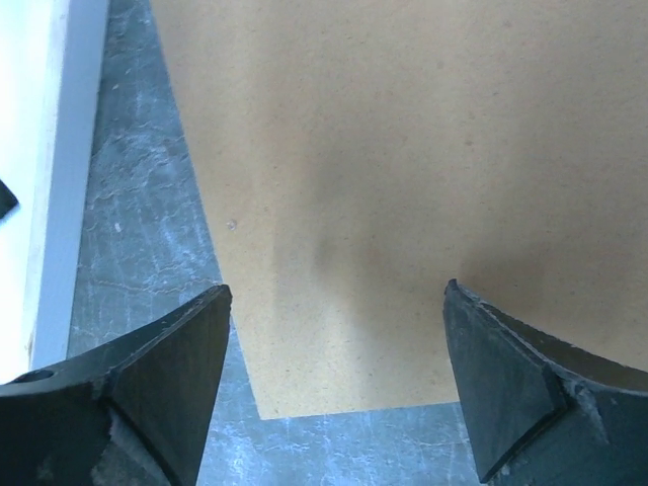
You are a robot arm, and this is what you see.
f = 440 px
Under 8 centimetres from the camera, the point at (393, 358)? no
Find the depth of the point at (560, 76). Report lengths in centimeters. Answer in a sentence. From the viewpoint of this photo, the point at (560, 76) is 13.3 centimetres away.
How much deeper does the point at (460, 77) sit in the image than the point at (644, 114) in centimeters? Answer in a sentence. The depth gap between the point at (644, 114) and the farther point at (460, 77) is 2.4 centimetres.
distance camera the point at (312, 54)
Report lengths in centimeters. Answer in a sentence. From the viewpoint of this photo, the point at (312, 54) is 17.5 centimetres away.
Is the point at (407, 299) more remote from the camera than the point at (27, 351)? no
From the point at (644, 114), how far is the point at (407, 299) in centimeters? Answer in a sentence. The point at (644, 114) and the point at (407, 299) sit about 9.5 centimetres from each other.
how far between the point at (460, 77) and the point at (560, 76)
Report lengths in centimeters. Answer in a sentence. The point at (460, 77) and the point at (560, 76) are 3.1 centimetres apart.
